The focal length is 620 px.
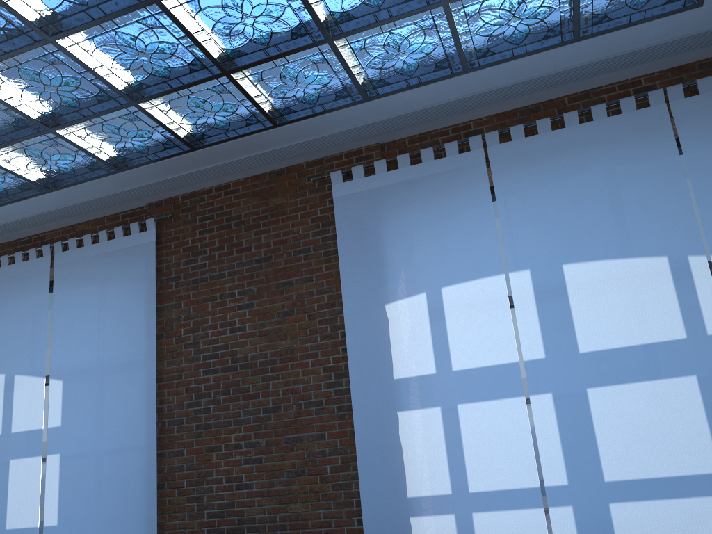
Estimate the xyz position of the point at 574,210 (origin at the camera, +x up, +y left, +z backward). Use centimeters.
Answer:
(60, -162, -458)

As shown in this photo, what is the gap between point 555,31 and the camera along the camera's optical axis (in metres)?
4.17

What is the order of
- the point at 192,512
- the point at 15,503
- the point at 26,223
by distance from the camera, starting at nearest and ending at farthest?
the point at 192,512, the point at 15,503, the point at 26,223

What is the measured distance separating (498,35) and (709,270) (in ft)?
7.02

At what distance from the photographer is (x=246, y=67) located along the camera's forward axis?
4.21 metres

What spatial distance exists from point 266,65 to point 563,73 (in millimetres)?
2196

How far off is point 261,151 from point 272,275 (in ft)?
3.54

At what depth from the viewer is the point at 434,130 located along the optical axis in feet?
17.2

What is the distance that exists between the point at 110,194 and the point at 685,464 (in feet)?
17.1

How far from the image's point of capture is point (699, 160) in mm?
4365

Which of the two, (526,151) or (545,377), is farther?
(526,151)

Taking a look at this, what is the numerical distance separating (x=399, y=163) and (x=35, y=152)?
298 centimetres

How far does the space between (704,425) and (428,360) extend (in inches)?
73.6

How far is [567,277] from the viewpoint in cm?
449

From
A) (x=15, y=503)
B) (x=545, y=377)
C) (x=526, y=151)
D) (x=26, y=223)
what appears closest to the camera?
(x=545, y=377)

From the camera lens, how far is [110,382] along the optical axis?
5.64 m

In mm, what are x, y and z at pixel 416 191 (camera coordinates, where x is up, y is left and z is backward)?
(820, -493, -5047)

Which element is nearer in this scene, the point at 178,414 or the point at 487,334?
the point at 487,334

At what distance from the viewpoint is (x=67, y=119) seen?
15.1 ft

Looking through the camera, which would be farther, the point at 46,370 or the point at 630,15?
the point at 46,370

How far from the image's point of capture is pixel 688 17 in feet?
13.6

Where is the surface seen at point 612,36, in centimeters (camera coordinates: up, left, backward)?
(176, -178, -426)

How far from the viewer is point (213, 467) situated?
204 inches
